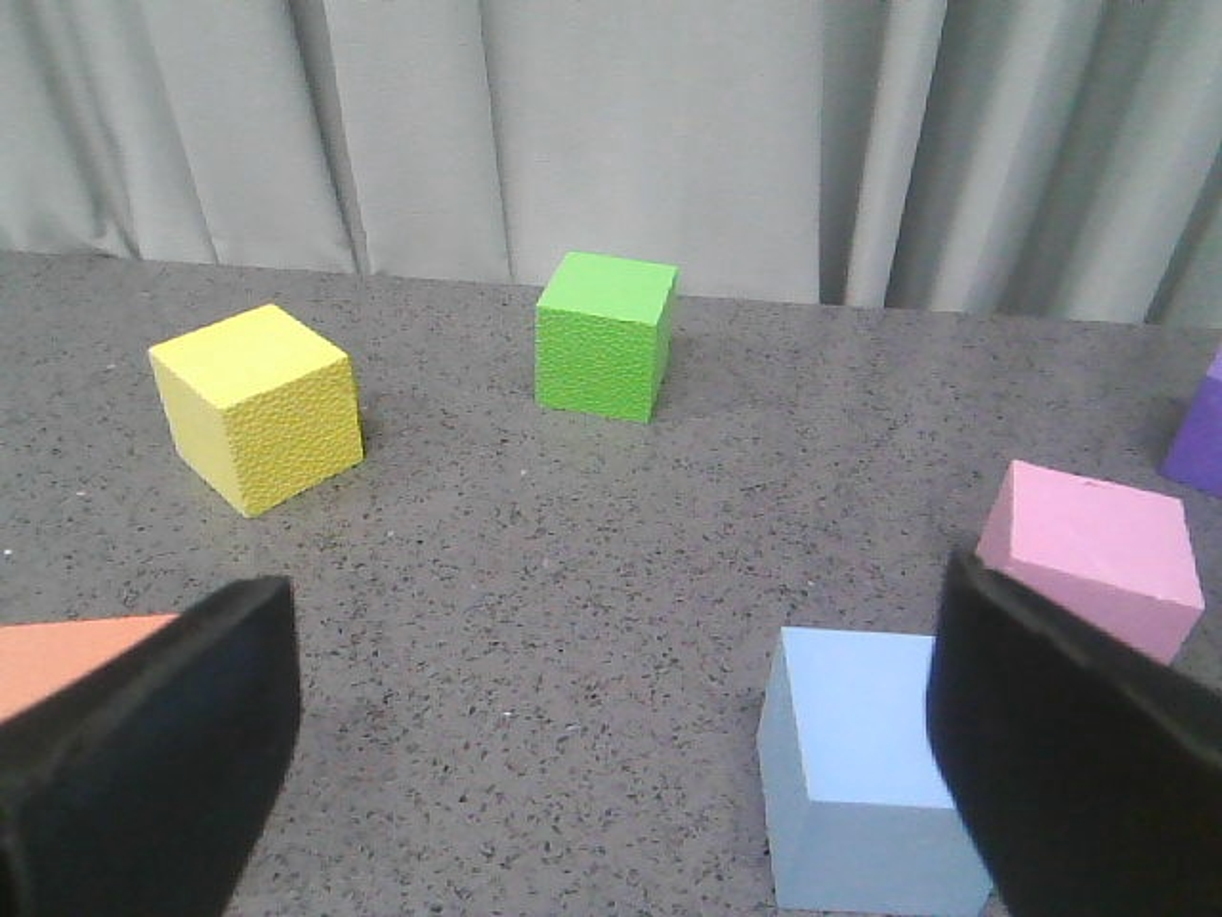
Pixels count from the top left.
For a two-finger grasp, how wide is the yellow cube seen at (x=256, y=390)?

9.0 centimetres

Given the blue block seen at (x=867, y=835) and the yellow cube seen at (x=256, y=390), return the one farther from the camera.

the yellow cube

